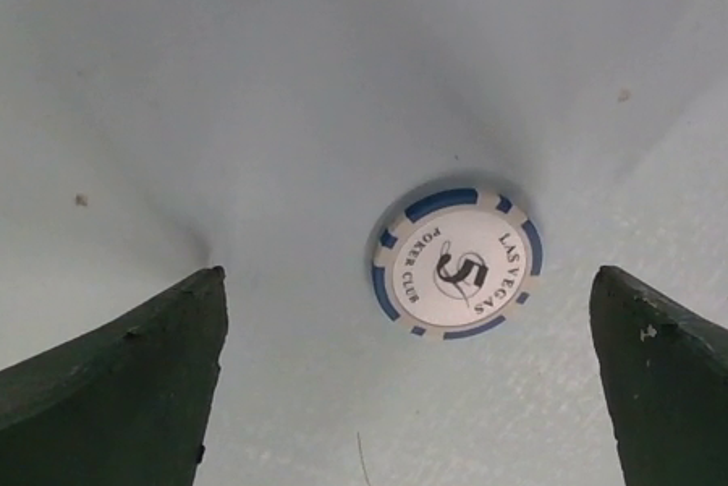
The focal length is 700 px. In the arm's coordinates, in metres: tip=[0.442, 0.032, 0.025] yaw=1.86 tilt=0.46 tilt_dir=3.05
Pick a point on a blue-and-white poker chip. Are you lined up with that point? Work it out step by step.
Blue-and-white poker chip: at (457, 253)
Where the gripper would land: (398, 261)
Offset right in the picture ≈ 0.014 m
Offset up in the picture ≈ 0.001 m
Picture right, in the arm's axes = (cos(yaw), sin(yaw)) = (cos(1.86), sin(1.86)) = (-0.285, 0.958)
Picture up, in the arm's axes = (-sin(yaw), cos(yaw)) = (-0.958, -0.285)
Move = offset right × picture right + offset up × picture up = 0.014 × (-0.285, 0.958) + 0.001 × (-0.958, -0.285) = (-0.005, 0.013) m
New position = tip + move = (0.442, 0.032) + (-0.005, 0.013) = (0.437, 0.045) m
Distance to move = √((-0.005)² + 0.013²) = 0.014 m
Lined up (within 0.02 m)? 0.014 < 0.02, so yes
